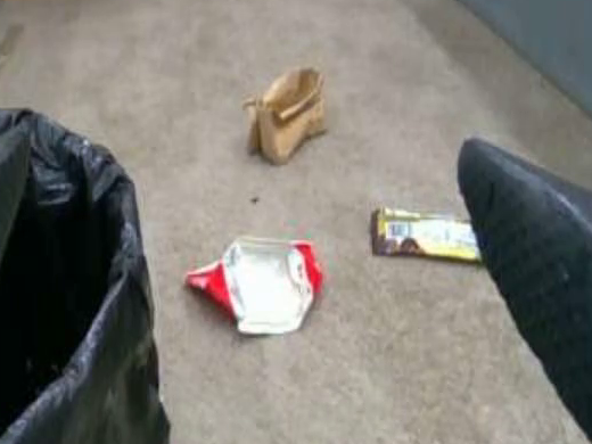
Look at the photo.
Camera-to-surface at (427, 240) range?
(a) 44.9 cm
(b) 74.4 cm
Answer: (b)
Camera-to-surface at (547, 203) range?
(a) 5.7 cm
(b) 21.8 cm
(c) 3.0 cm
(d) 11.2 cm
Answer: (d)
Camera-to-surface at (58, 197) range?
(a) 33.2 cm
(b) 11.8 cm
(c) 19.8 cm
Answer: (a)
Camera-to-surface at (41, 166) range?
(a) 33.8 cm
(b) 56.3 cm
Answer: (a)
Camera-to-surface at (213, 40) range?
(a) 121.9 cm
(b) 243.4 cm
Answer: (a)
